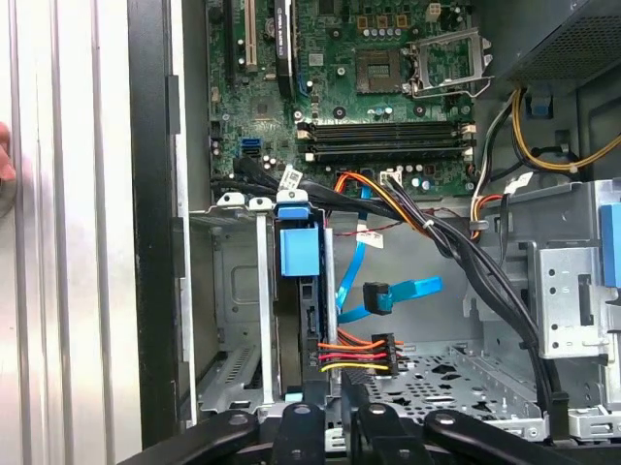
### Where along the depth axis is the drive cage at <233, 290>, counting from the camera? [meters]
0.367 meters.

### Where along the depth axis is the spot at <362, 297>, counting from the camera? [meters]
0.370 meters.

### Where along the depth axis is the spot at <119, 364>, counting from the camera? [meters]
0.369 meters.

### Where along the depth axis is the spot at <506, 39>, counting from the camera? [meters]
0.308 meters.

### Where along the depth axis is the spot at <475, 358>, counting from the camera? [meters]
0.347 meters.

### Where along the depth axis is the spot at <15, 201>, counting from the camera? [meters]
0.370 meters.

